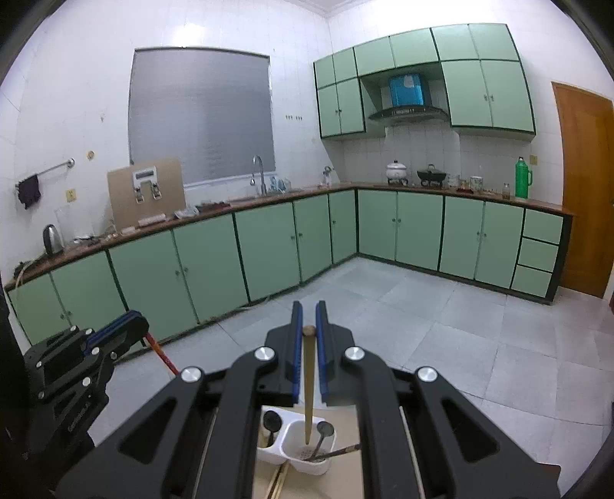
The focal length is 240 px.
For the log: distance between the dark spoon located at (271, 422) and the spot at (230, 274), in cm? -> 139 cm
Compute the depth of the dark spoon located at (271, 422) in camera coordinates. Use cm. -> 30 cm
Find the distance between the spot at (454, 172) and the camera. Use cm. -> 198 cm
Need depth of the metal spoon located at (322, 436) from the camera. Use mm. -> 272 mm
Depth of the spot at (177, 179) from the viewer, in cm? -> 140 cm
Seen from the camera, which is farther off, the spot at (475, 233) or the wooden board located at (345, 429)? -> The spot at (475, 233)
